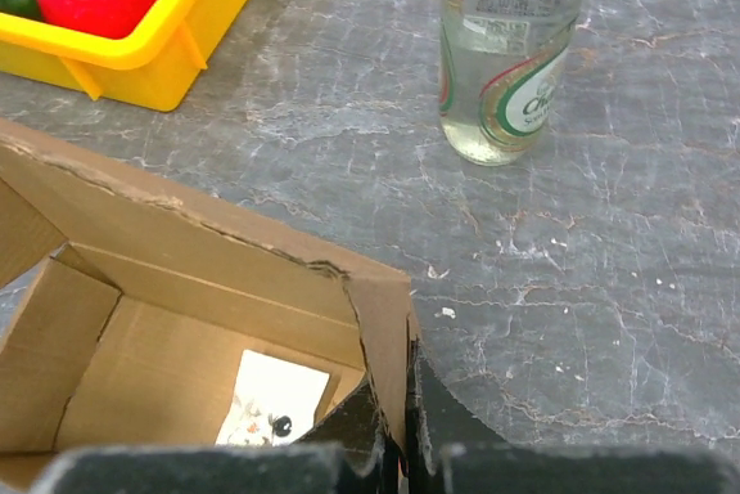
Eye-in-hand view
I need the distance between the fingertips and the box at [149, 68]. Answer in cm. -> 26.5cm
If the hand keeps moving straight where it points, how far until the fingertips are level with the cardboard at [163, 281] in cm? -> 7.0cm
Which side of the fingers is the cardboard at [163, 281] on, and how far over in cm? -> Left: 10.8cm
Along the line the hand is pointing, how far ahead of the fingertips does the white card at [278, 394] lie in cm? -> 3.8cm
